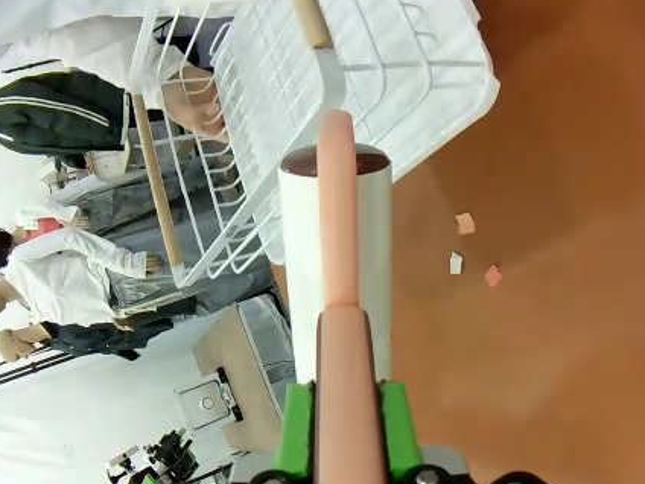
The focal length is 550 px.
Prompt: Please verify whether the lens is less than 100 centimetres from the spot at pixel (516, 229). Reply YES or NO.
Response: YES

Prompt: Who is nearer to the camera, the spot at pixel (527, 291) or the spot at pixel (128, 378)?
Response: the spot at pixel (527, 291)

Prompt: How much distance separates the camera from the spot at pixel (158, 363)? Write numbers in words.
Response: three hundred seventeen centimetres

